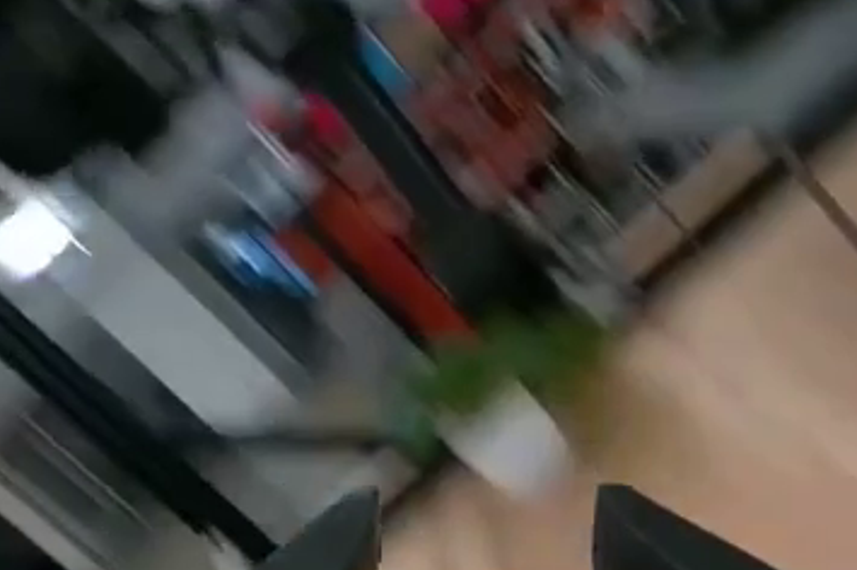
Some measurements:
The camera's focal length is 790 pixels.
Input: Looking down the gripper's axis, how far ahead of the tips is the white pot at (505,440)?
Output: Around 40.7 centimetres to go.
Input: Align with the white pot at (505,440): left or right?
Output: Confirmed: right.
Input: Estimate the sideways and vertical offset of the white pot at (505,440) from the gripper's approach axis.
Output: The gripper should go 6.0 centimetres to the right and 17.5 centimetres down.
